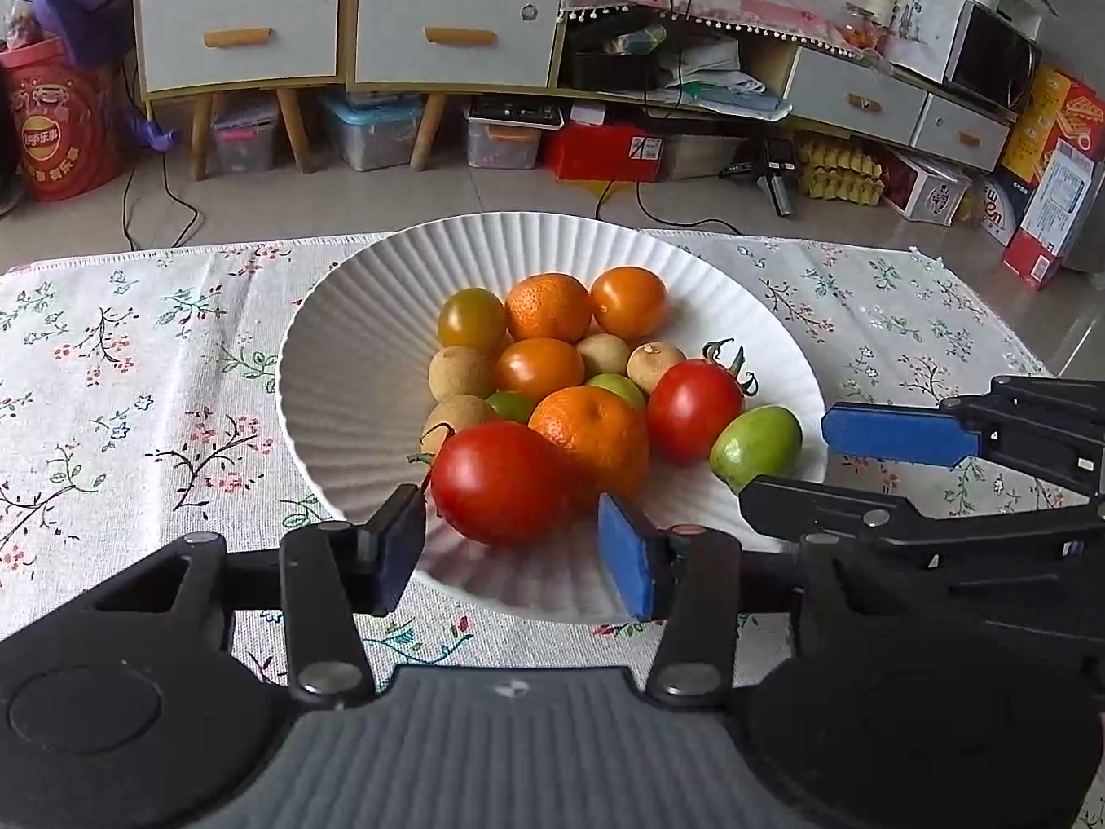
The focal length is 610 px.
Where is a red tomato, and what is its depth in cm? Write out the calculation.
Pixel: (694, 401)
Edges: (659, 451), (721, 366)
Size in the image = sqrt((721 - 659)^2 + (451 - 366)^2) = 105 px
Physical size ≈ 3.8 cm
Distance from the camera = focal length * physical size / size in the image = 610 * 3.8 / 105 = 22.1 cm
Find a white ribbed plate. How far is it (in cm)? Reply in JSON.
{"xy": [355, 401], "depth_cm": 21.4}
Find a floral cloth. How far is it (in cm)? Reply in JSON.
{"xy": [92, 412], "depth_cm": 22.3}
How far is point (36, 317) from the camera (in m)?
0.26
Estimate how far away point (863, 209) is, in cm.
137.8
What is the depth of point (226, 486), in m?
0.21
